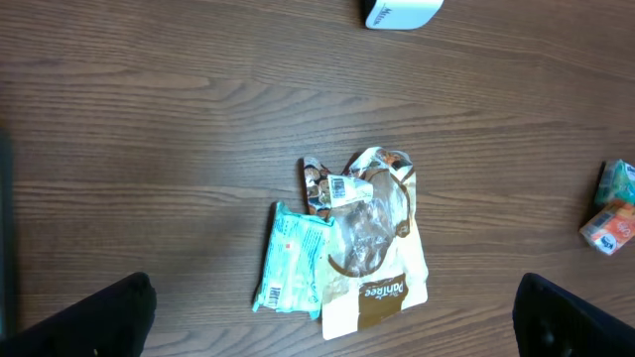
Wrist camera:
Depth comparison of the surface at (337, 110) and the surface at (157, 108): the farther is the surface at (337, 110).
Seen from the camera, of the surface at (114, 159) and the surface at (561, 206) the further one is the surface at (561, 206).
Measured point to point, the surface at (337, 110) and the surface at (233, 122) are 12.8 centimetres apart.
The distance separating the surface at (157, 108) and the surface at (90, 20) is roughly 11.0 centimetres.
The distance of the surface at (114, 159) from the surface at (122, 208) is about 5.3 centimetres.
